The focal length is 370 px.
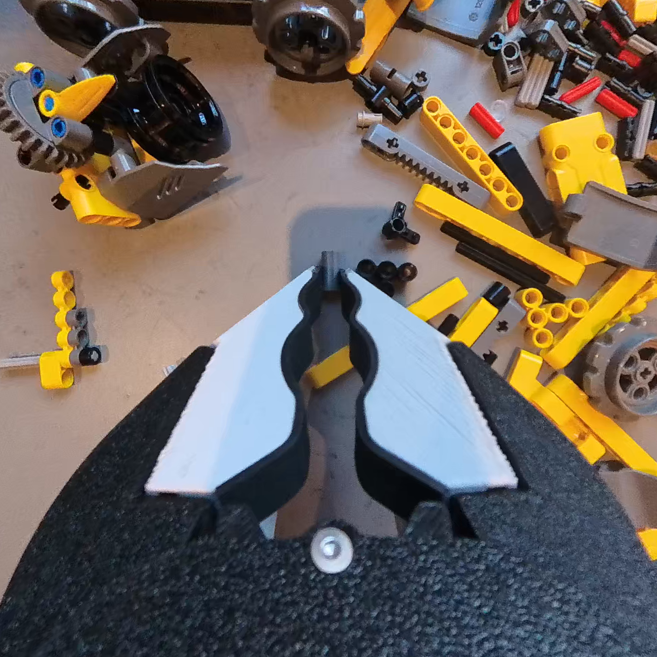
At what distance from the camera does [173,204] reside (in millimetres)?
142

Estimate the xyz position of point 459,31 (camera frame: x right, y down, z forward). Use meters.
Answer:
(0.053, -0.120, 0.142)

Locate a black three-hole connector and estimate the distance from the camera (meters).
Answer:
(386, 270), 0.145 meters

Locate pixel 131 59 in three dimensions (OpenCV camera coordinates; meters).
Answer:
(-0.072, -0.099, 0.133)

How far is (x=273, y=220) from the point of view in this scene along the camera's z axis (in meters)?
0.153

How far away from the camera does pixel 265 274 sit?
6.08 inches

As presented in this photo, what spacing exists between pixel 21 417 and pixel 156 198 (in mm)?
110

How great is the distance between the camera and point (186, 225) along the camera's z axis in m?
0.155

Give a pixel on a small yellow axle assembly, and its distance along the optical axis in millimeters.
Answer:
(65, 331), 153 millimeters

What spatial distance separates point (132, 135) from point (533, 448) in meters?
0.150

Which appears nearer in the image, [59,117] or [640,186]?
[59,117]

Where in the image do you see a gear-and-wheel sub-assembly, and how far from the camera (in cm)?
[106,140], 12.1 cm

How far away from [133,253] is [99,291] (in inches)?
0.84

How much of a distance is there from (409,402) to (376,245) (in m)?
0.087

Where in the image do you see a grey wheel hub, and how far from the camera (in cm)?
(637, 367), 13.4 cm

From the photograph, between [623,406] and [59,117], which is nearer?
[59,117]

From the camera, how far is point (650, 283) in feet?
0.469

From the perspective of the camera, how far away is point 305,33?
5.02 inches

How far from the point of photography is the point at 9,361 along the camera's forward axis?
155 millimetres

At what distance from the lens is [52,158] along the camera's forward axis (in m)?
0.112

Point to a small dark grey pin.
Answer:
[328,264]

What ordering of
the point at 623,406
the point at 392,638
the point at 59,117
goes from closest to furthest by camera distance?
the point at 392,638 < the point at 59,117 < the point at 623,406
